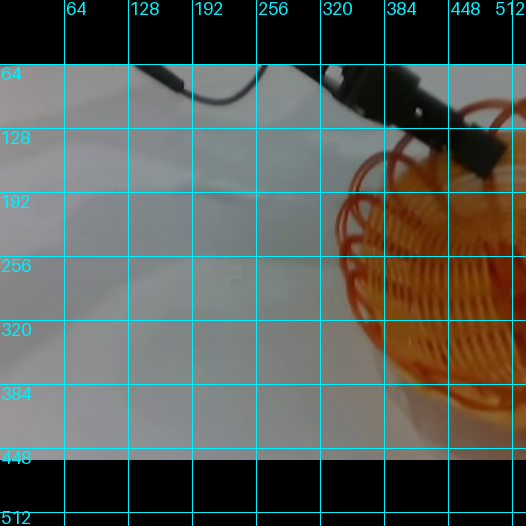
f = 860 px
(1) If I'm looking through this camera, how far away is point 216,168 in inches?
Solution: approximately 20.2 in
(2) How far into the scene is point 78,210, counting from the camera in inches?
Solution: approximately 19.3 in
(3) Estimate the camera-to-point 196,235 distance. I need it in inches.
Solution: approximately 17.7 in
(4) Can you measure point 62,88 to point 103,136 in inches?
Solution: approximately 4.5 in
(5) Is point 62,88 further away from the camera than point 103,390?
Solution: yep
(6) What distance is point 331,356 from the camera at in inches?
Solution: approximately 13.8 in
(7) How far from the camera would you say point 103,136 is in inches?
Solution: approximately 22.6 in
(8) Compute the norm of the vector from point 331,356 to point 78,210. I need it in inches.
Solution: approximately 8.0 in
